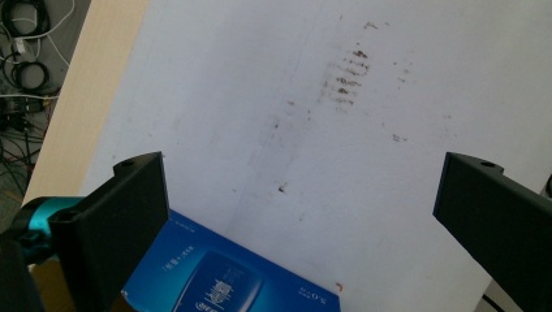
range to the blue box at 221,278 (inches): 10.5
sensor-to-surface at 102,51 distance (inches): 14.9
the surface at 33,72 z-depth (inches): 45.1
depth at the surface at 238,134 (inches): 13.5
